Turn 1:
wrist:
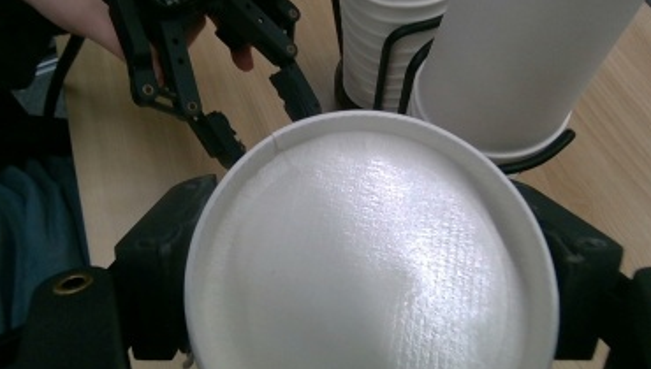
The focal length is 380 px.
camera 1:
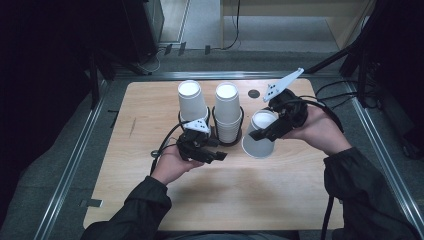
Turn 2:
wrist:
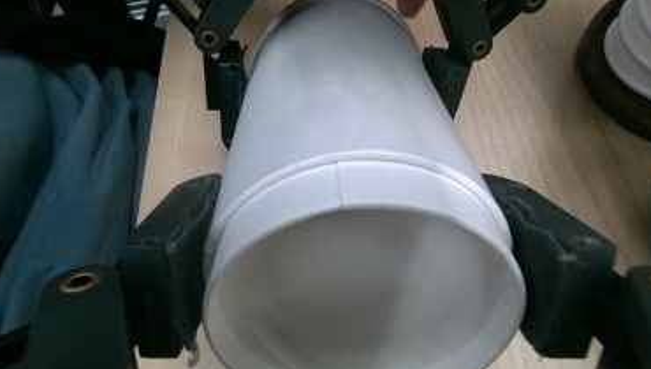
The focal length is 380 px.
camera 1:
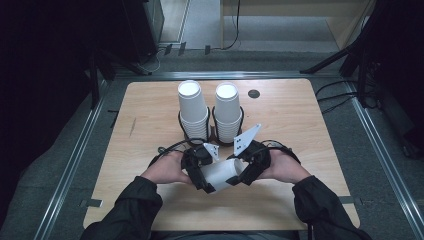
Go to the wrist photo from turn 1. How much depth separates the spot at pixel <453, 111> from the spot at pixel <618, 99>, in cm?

The depth gap between the spot at pixel <453, 111> and the farther spot at pixel <618, 99> is 15.6 cm.

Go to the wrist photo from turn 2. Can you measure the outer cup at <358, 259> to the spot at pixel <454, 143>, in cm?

The 3D distance between the outer cup at <358, 259> and the spot at pixel <454, 143> comes to 3.0 cm.

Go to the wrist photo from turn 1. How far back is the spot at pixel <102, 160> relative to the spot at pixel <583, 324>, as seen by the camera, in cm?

Seen from the camera, the spot at pixel <102, 160> lies further off than the spot at pixel <583, 324> by about 29.5 cm.

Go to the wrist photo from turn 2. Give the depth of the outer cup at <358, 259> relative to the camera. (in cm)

The outer cup at <358, 259> sits 6.8 cm from the camera.

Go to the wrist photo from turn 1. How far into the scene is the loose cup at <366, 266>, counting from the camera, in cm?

The z-distance from the camera to the loose cup at <366, 266> is 7.4 cm.

